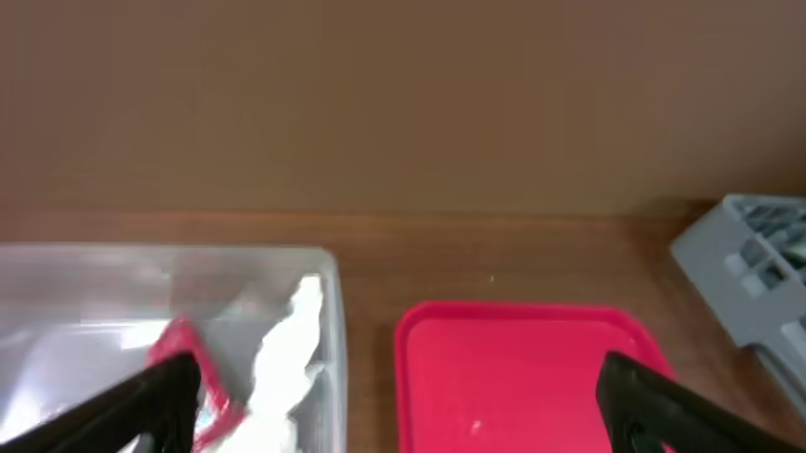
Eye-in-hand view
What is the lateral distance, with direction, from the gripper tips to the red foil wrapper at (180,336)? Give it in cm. 18.8 cm to the left to line up with the red foil wrapper at (180,336).
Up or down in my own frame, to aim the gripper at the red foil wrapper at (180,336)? To aim directly at the red foil wrapper at (180,336), the end effector must shift, in its own frame, down.
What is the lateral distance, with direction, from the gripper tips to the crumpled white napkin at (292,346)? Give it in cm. 9.6 cm to the left to line up with the crumpled white napkin at (292,346).
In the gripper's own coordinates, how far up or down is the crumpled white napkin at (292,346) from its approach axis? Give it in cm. For the arm to point straight at the crumpled white napkin at (292,346), its up/down shift in gripper coordinates is 17.6 cm down.
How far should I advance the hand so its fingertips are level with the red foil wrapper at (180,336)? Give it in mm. Looks like 197 mm.
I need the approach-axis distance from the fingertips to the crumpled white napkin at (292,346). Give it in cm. 20.1 cm.
